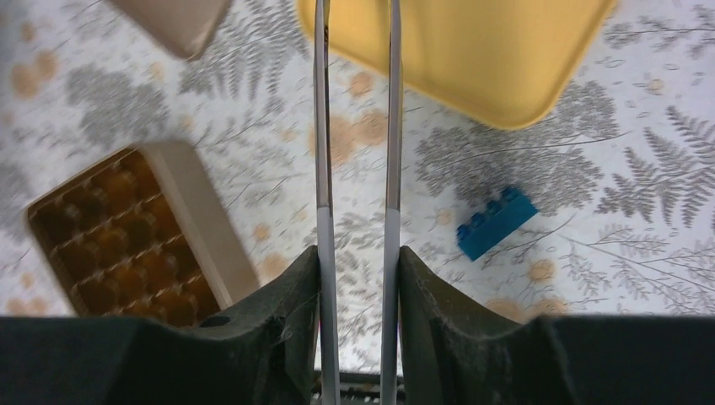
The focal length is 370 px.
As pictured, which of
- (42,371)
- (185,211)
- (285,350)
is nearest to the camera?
(42,371)

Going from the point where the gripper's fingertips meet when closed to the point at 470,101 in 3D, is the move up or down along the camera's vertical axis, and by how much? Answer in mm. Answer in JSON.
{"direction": "up", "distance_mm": 102}

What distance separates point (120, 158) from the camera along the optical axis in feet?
1.087

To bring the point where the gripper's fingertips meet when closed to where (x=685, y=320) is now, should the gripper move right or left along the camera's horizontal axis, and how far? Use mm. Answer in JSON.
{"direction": "right", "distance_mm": 31}

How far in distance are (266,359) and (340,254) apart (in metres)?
0.288

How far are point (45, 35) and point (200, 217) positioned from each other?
27.0 cm

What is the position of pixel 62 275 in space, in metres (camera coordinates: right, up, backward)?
(-0.313, -0.072, -0.378)

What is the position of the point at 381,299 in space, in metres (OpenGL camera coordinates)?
(0.020, -0.089, -0.351)

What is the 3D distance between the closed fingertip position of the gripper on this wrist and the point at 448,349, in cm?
9.1

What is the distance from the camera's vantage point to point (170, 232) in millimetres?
346

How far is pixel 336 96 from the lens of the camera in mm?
320

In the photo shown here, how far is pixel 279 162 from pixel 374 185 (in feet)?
0.310

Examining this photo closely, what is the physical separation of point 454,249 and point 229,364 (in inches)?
11.50

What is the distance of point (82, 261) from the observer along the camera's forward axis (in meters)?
0.381

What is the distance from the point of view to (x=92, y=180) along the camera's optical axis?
1.138ft

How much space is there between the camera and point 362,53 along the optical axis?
0.994ft

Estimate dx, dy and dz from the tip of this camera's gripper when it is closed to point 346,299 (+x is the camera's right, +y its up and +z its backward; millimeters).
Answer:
(-14, -74, -211)

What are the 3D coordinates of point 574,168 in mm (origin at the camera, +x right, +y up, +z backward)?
(169, 30, -286)

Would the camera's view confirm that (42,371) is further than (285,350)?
No

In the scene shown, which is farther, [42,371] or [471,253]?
[471,253]

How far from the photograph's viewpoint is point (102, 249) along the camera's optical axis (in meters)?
0.372

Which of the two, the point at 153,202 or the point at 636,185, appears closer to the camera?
the point at 636,185

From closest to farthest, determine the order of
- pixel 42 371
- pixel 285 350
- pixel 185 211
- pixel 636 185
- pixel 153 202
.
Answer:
pixel 42 371 → pixel 285 350 → pixel 636 185 → pixel 185 211 → pixel 153 202

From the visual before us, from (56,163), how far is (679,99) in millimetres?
602

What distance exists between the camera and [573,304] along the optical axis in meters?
0.308

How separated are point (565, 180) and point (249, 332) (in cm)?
29.5

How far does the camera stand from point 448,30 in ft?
0.934
